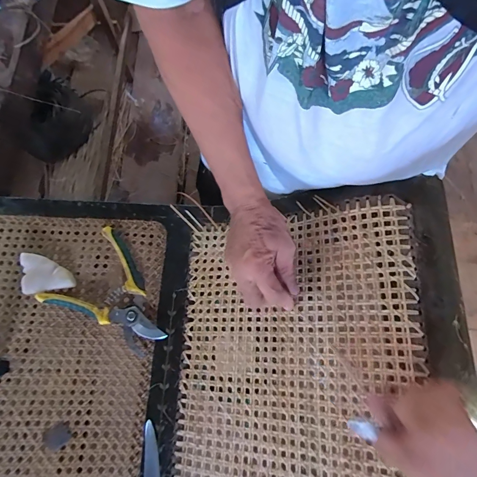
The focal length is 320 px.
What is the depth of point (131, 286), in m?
0.434
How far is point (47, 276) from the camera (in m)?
0.445
